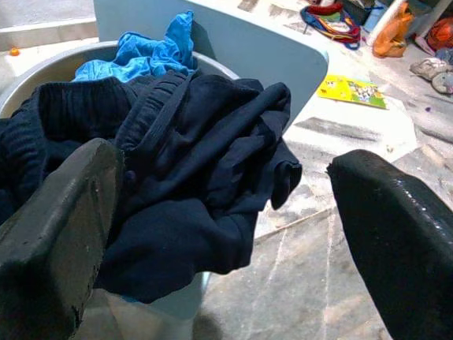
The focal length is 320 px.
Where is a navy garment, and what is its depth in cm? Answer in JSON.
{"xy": [209, 156], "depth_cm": 28.6}
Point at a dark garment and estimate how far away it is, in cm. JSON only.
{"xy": [398, 225], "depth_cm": 6.9}
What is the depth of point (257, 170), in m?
0.30
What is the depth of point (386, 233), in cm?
7.3
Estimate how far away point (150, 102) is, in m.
0.28
